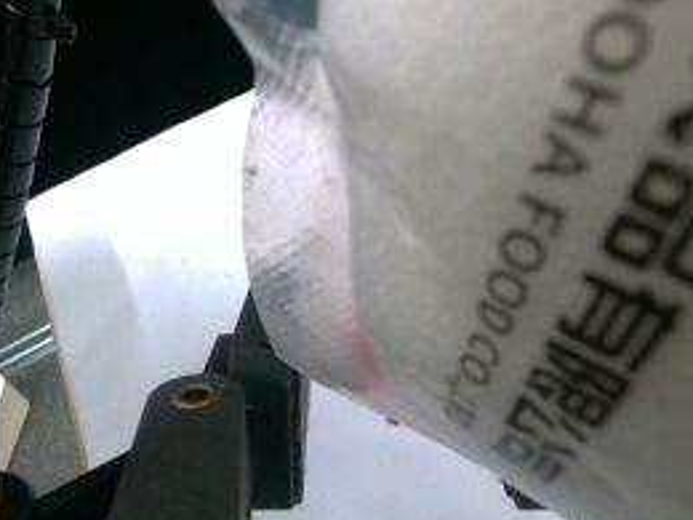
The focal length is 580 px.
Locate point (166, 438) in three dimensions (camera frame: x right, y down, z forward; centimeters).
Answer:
(-2.2, 2.2, 7.0)

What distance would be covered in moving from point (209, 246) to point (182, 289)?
0.093 feet

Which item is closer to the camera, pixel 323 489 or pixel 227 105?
pixel 323 489

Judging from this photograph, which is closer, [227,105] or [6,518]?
[6,518]

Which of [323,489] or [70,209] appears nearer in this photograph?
[323,489]

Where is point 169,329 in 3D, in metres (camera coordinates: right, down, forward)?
(-0.085, 0.033, 0.277)

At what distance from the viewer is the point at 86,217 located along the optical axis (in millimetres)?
346

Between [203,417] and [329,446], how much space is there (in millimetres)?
157

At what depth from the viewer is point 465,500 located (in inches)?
7.79

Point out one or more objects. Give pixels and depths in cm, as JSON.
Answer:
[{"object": "bag", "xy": [633, 222], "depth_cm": 4.2}]

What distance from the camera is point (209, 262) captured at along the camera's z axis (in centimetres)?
29.9

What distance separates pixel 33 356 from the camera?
3.848 ft

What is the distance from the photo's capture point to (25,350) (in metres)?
1.180

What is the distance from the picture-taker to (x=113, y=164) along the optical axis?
37.4 centimetres

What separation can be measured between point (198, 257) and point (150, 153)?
0.352 ft

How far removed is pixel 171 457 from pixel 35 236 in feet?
1.073

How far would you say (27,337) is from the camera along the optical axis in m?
1.200

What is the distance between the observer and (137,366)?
0.268 metres
